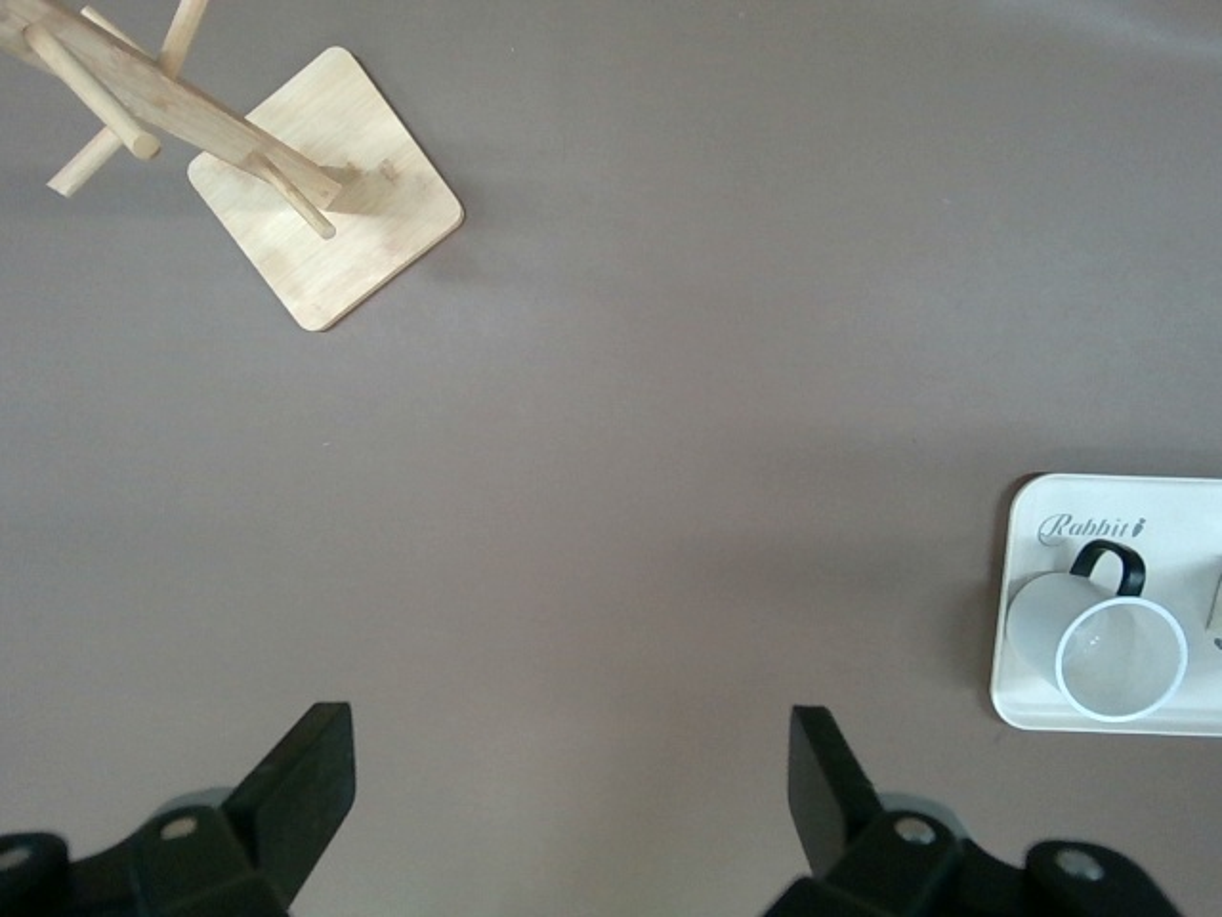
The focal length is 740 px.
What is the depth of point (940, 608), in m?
0.623
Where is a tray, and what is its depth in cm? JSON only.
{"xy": [1169, 516], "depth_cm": 60.7}
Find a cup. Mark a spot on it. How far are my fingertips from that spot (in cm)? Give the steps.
Where the fingertips would meet: at (570, 746), depth ≈ 16.4 cm
Cup: at (1110, 648), depth ≈ 61.4 cm
Forward = object depth − fingertip depth = 61.4 − 16.4 = 45.0 cm
Right of the fingertips ≈ 42.4 cm
Down from the fingertips ≈ 9.0 cm
Distance = √(forward² + right² + down²) = √(45.0² + 42.4² + 9.0²) = 62.5 cm
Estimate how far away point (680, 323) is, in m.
0.593
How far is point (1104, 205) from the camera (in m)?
0.575
